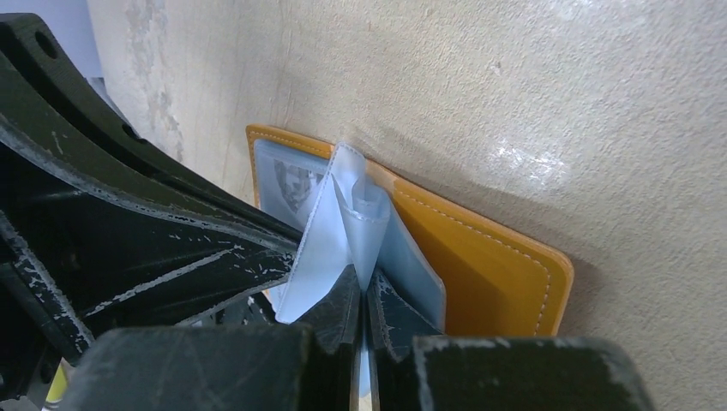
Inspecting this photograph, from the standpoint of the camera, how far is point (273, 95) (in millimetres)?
174

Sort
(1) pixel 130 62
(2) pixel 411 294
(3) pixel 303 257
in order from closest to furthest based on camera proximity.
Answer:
1. (2) pixel 411 294
2. (3) pixel 303 257
3. (1) pixel 130 62

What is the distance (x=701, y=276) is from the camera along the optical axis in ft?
0.24

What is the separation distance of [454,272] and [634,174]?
5.6cm

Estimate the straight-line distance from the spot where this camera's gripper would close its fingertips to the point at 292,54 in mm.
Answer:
96

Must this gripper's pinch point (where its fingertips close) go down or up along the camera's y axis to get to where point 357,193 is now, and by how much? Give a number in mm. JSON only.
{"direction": "up", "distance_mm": 32}

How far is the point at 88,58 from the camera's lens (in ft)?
1.51

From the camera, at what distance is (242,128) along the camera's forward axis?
0.21 metres

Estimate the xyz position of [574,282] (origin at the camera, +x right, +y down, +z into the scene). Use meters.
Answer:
(0.052, 0.018, 0.094)

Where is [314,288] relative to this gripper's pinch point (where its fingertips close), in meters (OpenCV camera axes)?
(-0.021, 0.005, 0.003)

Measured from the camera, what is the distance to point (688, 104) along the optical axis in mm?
69

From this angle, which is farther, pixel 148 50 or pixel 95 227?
pixel 148 50

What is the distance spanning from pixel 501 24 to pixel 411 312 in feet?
0.24

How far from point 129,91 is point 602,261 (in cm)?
43.1

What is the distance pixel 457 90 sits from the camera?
0.338ft

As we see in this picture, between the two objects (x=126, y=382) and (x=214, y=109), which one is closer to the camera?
(x=126, y=382)

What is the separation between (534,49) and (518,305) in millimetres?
66

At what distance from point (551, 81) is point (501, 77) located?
0.01 m

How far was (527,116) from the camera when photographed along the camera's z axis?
9.1 cm

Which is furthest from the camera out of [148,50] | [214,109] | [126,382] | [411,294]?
[148,50]

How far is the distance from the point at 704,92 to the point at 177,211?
13.2cm

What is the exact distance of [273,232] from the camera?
14.4 cm

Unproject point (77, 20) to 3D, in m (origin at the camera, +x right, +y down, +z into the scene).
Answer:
(-0.344, -0.224, 0.432)

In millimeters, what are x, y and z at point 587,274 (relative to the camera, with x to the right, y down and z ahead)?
(53, 16, 91)

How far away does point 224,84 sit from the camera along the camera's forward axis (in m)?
0.21

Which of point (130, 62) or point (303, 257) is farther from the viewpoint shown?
point (130, 62)

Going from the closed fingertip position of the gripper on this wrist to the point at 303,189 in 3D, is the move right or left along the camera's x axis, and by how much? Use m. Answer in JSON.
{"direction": "left", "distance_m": 0.026}
